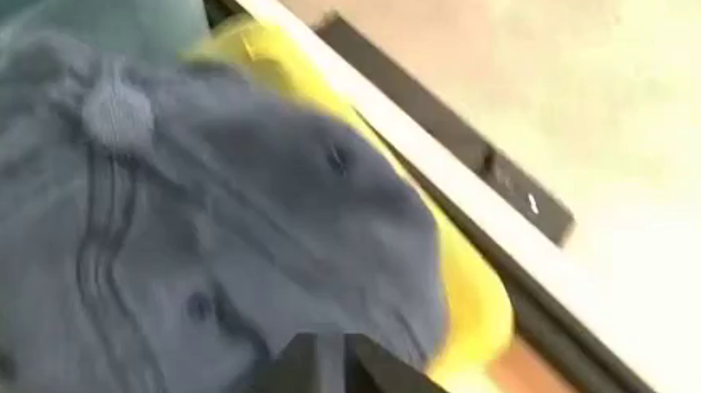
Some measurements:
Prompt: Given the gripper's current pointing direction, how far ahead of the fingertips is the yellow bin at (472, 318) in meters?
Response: Approx. 0.077 meters.

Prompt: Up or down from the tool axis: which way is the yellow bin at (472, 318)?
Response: Down.

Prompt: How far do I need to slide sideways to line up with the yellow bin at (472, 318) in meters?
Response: Right 0.058 meters.

